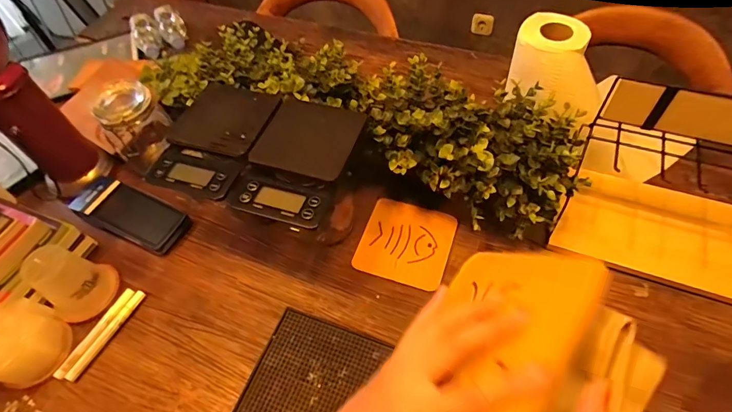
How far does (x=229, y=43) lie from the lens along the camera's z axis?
68.5 cm

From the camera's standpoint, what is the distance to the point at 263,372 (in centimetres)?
57.2

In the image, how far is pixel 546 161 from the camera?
54.4 cm

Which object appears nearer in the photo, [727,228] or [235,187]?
[235,187]

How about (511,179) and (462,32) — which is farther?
(462,32)

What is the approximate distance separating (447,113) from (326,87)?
0.648 feet

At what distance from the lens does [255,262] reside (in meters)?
0.68

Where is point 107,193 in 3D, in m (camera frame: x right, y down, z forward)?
(-0.451, -0.021, 0.720)

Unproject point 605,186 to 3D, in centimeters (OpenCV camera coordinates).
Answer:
(40.4, -3.3, 67.8)

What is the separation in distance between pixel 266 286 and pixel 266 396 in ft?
0.54

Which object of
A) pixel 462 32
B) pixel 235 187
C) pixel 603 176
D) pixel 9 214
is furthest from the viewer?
pixel 462 32

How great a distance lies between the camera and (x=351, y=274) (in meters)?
0.65

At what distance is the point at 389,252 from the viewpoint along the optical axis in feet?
2.17

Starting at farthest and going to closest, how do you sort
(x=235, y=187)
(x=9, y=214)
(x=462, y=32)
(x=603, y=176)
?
(x=462, y=32) → (x=603, y=176) → (x=9, y=214) → (x=235, y=187)

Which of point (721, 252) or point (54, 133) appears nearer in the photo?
point (721, 252)

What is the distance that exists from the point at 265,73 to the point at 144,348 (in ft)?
1.51

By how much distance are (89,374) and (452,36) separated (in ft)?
5.24

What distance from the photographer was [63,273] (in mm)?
587

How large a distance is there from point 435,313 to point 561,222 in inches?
17.90

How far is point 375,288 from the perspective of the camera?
0.64 metres

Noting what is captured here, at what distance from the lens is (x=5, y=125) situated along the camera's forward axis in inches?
26.00

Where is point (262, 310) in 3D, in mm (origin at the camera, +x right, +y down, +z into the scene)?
(-159, 160, 635)

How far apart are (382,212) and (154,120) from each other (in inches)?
19.10
